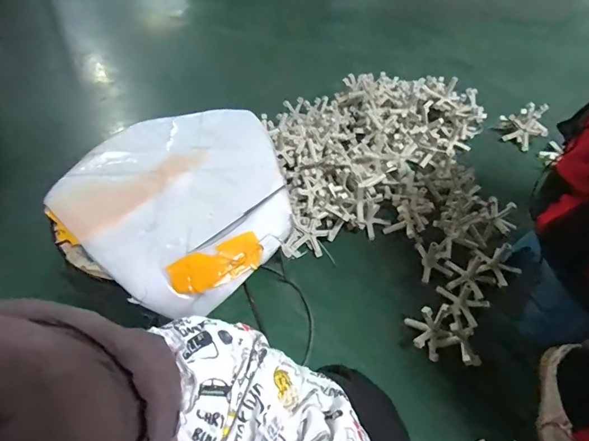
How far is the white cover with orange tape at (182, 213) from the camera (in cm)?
52.6
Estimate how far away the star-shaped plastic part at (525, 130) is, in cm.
115.1
